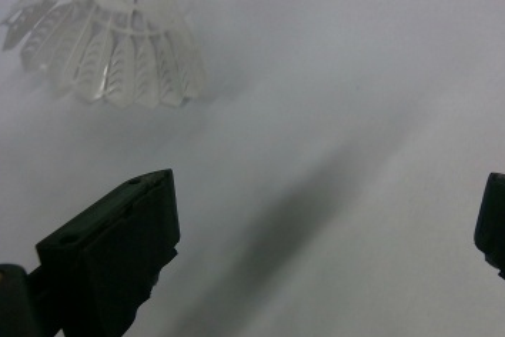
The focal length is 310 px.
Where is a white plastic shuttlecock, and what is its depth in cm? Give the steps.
Pixel: (111, 47)
Edges: (20, 53), (199, 53)
Size in pixels = 199 - 20 = 179 px
Actual size ≈ 7.7 cm
Depth = focal length * actual size / size in pixels = 310 * 7.7 / 179 = 13.3 cm
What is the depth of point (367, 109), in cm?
15.7
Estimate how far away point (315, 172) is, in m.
0.154
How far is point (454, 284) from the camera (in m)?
0.163
